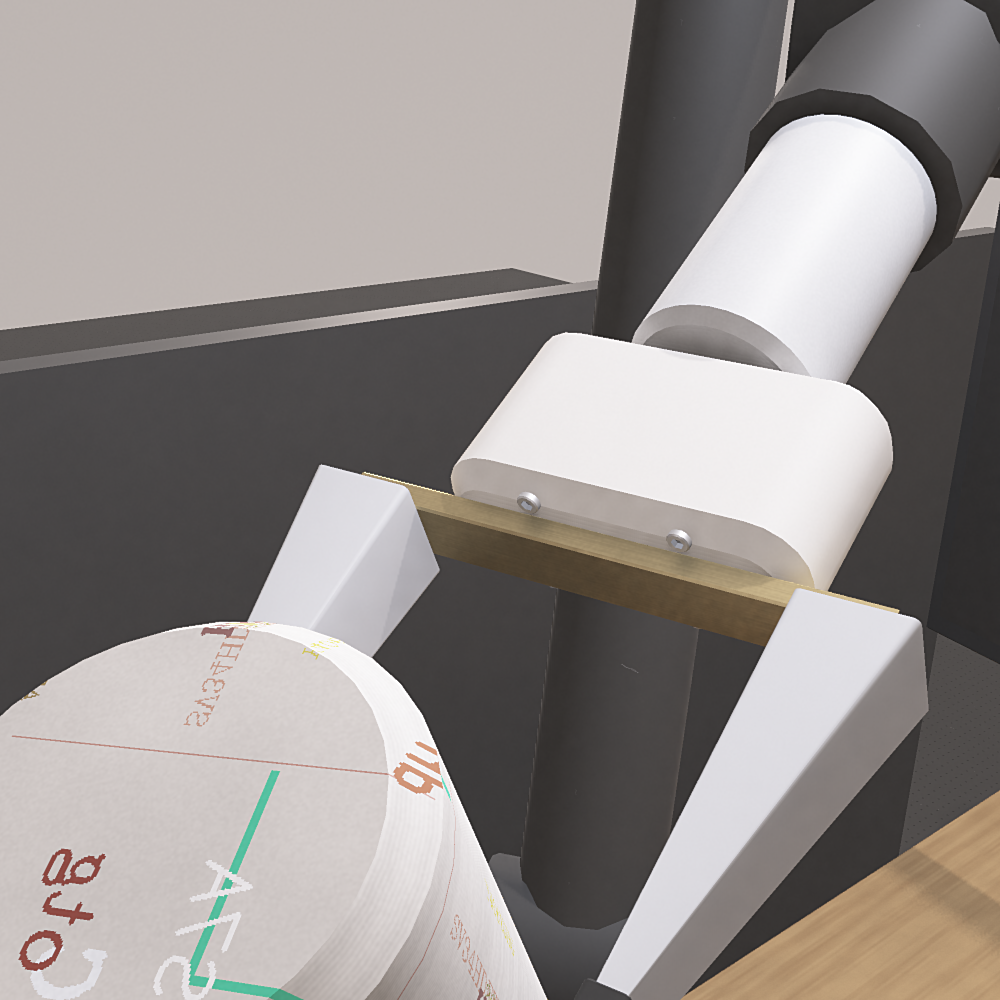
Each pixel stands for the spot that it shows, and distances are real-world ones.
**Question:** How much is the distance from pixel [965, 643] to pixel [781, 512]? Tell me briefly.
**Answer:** Around 732 millimeters, point to point.

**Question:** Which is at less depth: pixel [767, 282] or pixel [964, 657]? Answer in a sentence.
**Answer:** Pixel [767, 282] is nearer the lens.

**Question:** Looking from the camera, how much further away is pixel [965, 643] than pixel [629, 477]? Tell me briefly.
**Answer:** 674 millimeters more distance.

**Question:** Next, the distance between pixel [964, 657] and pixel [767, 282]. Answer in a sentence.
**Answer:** I get 3065 millimeters.

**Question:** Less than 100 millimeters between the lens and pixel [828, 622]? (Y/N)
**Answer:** N

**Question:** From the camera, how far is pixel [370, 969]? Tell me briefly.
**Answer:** Roughly 201 millimeters from the viewpoint.

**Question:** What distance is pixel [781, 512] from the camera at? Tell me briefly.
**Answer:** 306 millimeters, roughly.

